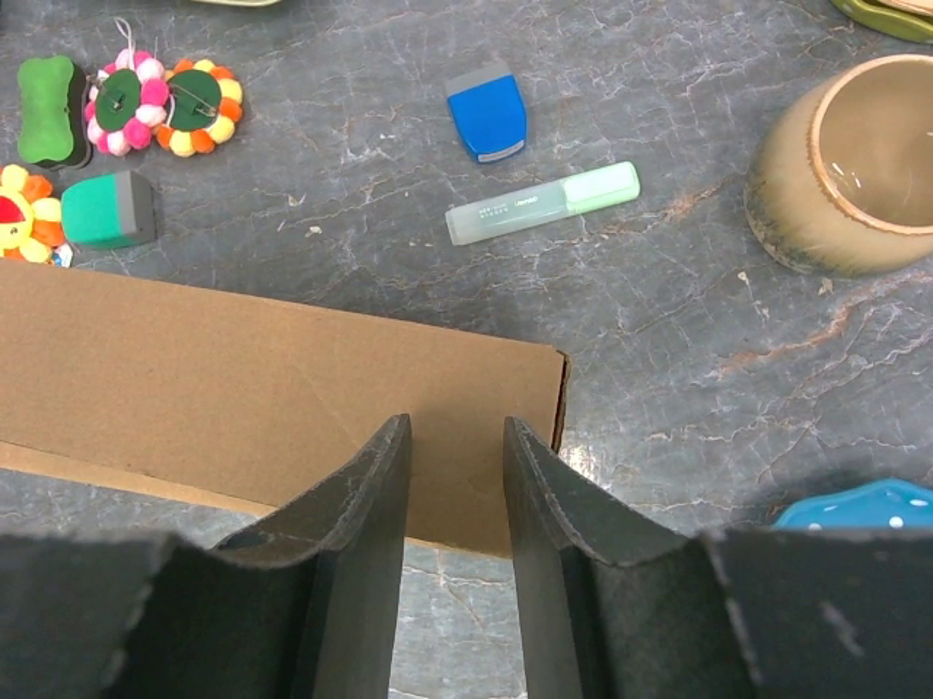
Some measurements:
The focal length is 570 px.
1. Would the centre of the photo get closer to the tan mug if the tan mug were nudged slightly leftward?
Yes.
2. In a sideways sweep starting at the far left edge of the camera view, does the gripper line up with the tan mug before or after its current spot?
After.
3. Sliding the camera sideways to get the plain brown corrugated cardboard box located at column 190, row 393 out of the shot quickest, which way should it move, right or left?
Right.
